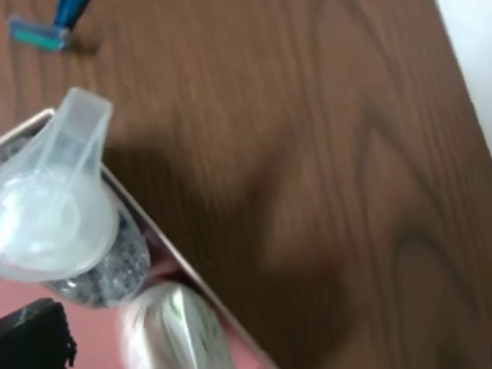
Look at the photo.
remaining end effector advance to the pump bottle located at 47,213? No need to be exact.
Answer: About 7 centimetres.
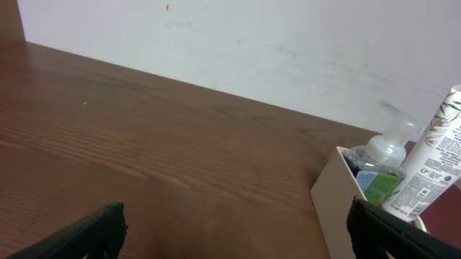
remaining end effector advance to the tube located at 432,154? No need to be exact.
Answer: About 17 centimetres.
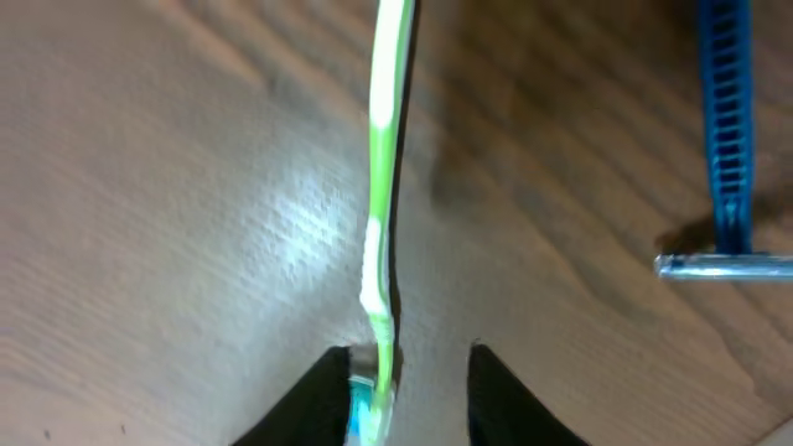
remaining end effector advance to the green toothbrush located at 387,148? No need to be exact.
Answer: About 6 centimetres.
